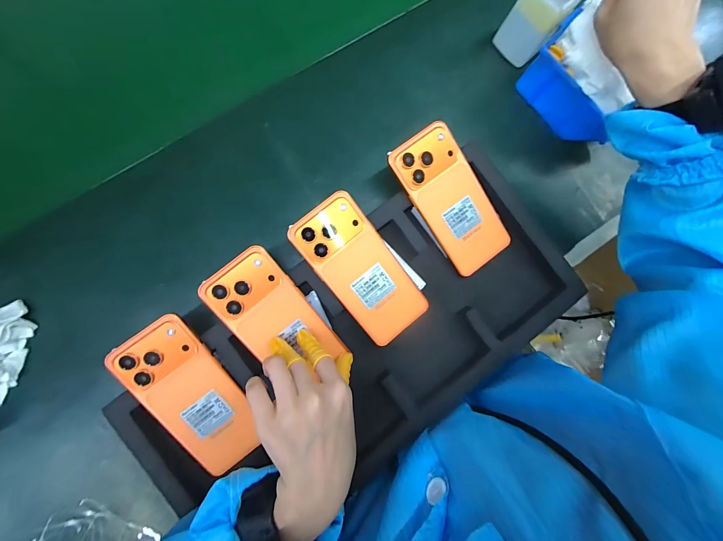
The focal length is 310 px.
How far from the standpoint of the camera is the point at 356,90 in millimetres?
380

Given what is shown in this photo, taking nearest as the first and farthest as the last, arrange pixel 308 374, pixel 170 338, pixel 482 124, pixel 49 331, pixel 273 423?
pixel 273 423 < pixel 308 374 < pixel 170 338 < pixel 49 331 < pixel 482 124

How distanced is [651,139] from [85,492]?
64.2 centimetres

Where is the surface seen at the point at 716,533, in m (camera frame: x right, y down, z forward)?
(0.165, 0.123, 0.144)

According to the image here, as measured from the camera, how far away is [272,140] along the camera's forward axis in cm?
36.7

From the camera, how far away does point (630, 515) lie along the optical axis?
0.176 meters

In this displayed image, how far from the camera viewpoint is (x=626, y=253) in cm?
32.7

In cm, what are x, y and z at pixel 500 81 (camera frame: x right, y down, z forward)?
(18.0, -24.4, 39.8)

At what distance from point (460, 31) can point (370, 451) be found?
0.507m

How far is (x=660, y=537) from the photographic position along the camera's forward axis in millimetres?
160

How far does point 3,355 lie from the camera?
0.313 metres

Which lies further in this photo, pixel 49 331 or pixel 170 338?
pixel 49 331

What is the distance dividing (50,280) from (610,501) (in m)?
0.509

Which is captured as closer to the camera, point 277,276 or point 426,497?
point 426,497

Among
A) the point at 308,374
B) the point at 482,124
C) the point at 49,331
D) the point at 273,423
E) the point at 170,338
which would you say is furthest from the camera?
the point at 482,124

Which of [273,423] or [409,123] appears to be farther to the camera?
[409,123]

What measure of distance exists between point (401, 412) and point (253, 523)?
16.4cm

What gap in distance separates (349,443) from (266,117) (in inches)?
13.97

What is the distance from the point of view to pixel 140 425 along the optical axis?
301 mm

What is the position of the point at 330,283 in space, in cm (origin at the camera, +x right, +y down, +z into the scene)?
(-3.2, 1.4, 32.5)

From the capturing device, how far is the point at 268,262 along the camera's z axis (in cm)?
31.1

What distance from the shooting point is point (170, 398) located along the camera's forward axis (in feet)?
0.980

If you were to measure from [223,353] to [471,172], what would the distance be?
1.086 ft
